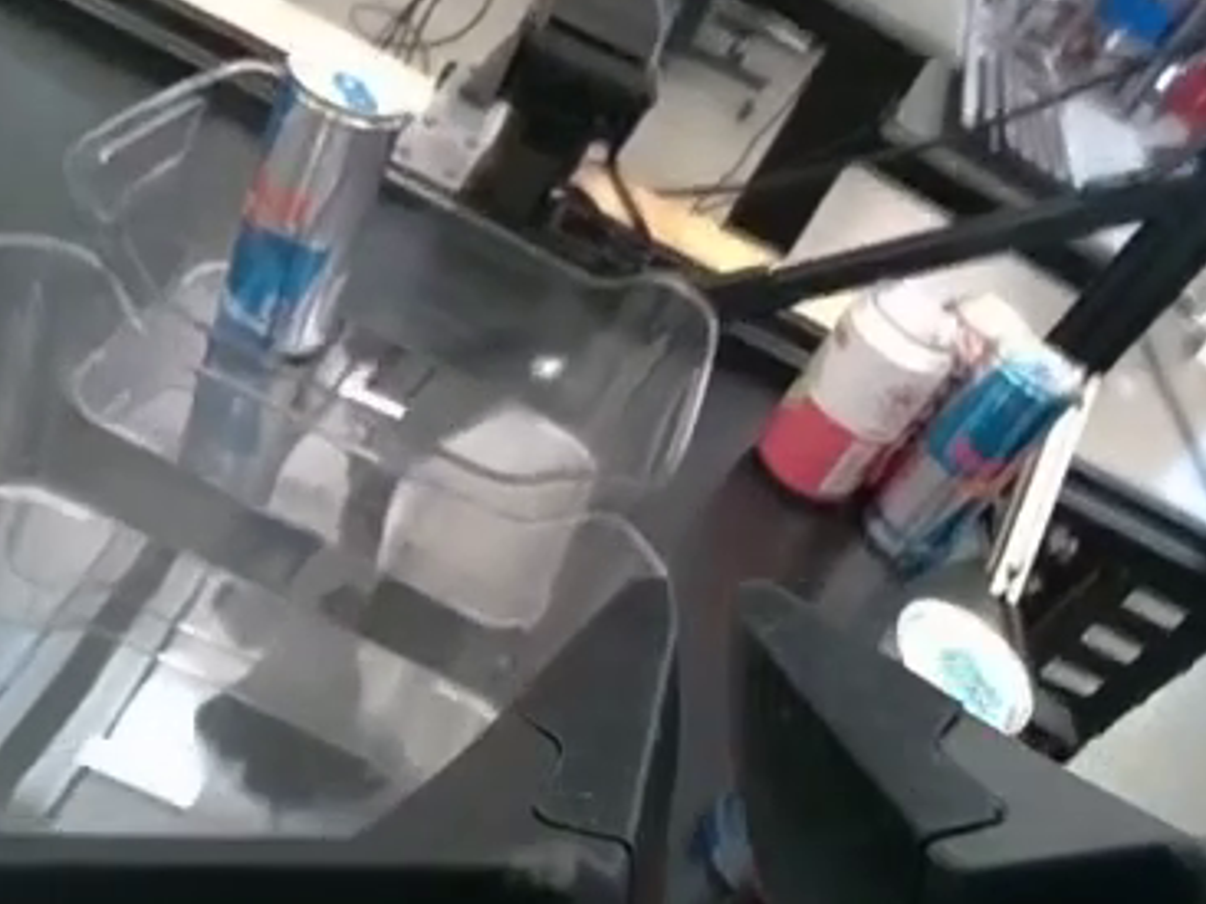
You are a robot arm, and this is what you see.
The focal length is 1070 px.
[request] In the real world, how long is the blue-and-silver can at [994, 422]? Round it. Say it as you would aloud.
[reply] Six inches.
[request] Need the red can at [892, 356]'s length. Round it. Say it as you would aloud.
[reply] Five inches.
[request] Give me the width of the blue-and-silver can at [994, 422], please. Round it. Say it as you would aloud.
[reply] Two inches.
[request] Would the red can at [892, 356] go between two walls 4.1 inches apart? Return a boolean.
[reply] True
